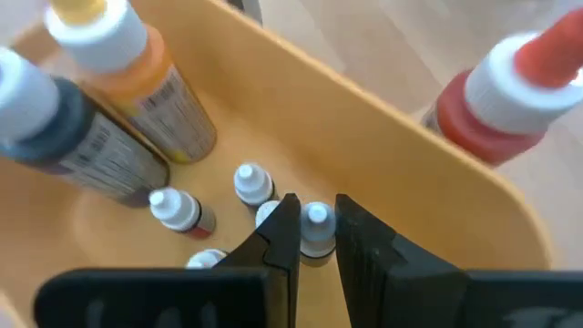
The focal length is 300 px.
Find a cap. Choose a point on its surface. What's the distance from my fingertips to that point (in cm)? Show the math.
Where the fingertips would meet: at (319, 213), depth ≈ 10.9 cm
Cap: at (29, 91), depth ≈ 10.1 cm
Forward = object depth - fingertip depth = 10.1 - 10.9 = -0.8 cm
Right of the fingertips ≈ -9.9 cm
Down from the fingertips ≈ -4.3 cm
Distance = √(forward² + right² + down²) = √((-0.8)² + (-9.9)² + (-4.3)²) = 10.8 cm
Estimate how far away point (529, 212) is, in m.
0.086
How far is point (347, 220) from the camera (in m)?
0.087
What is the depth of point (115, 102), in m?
0.124
